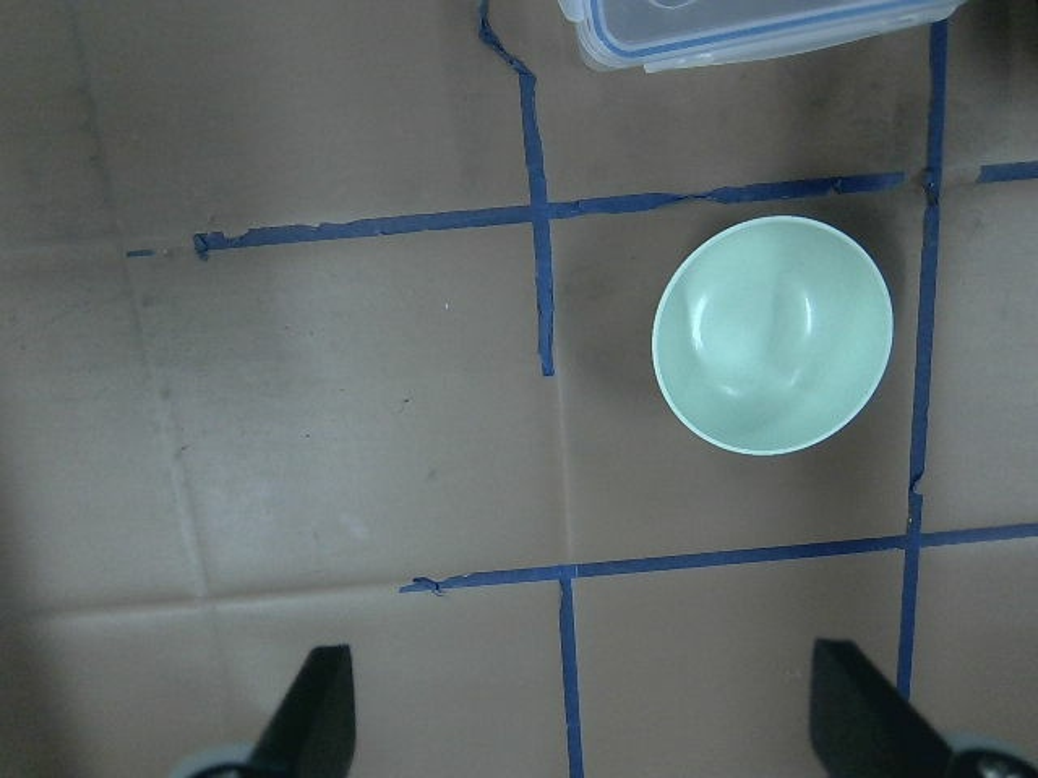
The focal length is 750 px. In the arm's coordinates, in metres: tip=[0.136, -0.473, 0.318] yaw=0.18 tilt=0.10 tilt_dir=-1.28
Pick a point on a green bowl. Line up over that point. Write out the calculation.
Green bowl: at (772, 328)
Where the gripper would land: (537, 382)
Error right in the picture ≈ 0.146 m
Error up in the picture ≈ 0.033 m
Picture right, in the arm's axes = (cos(yaw), sin(yaw)) = (cos(0.18), sin(0.18)) = (0.984, 0.179)
Picture up, in the arm's axes = (-sin(yaw), cos(yaw)) = (-0.179, 0.984)
Move = error right × picture right + error up × picture up = 0.146 × (0.984, 0.179) + 0.033 × (-0.179, 0.984) = (0.138, 0.059) m
New position = tip + move = (0.136, -0.473) + (0.138, 0.059) = (0.274, -0.414) m
Distance to move = √(0.138² + 0.059²) = 0.150 m
Lined up to begin with (within 0.02 m)? 0.150 ≥ 0.02, so no
